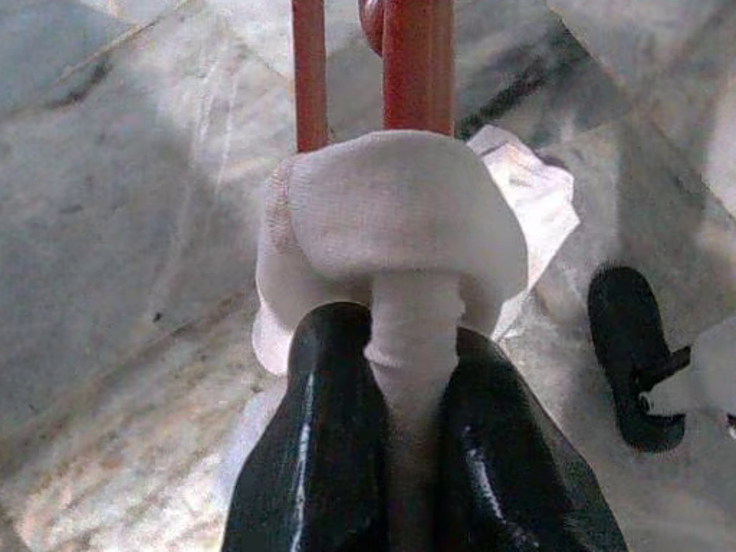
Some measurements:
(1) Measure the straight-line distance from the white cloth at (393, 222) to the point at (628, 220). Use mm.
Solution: 623 mm
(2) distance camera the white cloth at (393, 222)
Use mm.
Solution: 72 mm
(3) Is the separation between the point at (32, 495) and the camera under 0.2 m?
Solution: no
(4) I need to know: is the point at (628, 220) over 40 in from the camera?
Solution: no
